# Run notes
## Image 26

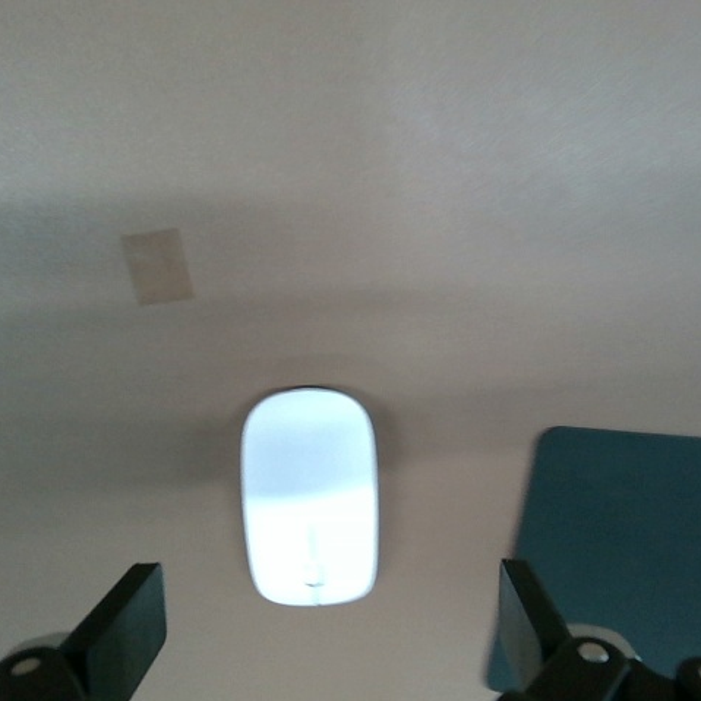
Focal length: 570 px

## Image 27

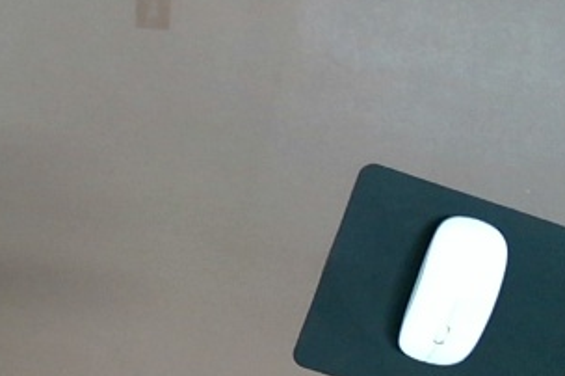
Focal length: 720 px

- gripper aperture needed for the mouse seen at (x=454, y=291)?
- 0.060 m
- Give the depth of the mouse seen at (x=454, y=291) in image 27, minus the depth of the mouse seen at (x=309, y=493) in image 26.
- 0.252 m
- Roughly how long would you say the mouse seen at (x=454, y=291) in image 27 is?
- 0.109 m
